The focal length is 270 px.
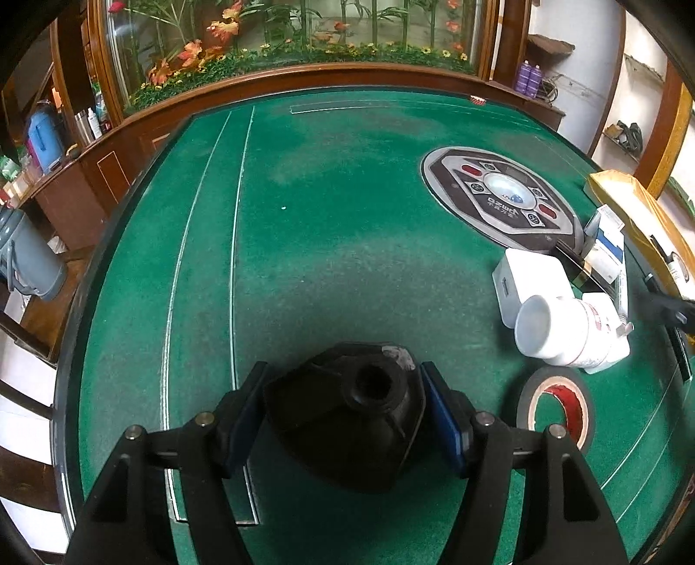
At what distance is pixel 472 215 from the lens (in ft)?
0.64

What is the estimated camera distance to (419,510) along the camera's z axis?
0.284 feet

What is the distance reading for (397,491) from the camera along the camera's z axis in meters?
0.09

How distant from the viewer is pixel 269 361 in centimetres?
12.9

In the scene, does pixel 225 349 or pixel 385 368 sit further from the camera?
pixel 225 349

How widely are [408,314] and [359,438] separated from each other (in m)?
0.08

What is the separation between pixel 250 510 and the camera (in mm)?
86

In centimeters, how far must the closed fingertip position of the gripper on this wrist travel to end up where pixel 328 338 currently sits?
1.6

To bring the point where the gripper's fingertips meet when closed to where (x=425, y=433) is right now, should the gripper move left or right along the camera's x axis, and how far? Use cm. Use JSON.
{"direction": "right", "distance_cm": 3.7}

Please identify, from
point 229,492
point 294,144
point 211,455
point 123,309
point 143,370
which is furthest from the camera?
point 294,144

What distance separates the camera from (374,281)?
0.16m

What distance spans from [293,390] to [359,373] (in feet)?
0.09

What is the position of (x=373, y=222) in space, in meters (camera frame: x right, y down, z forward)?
(0.020, -0.051, 0.187)

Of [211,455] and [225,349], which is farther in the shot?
[225,349]

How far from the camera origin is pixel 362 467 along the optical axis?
8.1 centimetres

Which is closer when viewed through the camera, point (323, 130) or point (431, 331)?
point (431, 331)

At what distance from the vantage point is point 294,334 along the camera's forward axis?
138 mm

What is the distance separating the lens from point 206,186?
0.732ft

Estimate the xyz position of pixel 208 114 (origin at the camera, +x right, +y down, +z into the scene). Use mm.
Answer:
(-270, -354, 389)

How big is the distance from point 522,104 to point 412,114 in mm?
1252

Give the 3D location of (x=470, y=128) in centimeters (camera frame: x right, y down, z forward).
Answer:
(19.6, -25.8, 32.7)

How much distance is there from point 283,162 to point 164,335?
0.20 meters

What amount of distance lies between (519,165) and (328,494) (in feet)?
1.27

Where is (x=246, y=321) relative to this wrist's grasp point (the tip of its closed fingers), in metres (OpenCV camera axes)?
(-0.055, -0.019, 0.011)

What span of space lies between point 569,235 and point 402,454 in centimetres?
25.6

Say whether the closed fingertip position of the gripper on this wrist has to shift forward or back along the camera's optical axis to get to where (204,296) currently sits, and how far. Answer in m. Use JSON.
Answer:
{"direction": "forward", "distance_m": 0.020}

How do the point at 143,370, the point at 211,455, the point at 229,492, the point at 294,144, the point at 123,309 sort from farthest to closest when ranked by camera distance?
the point at 294,144 → the point at 123,309 → the point at 143,370 → the point at 229,492 → the point at 211,455
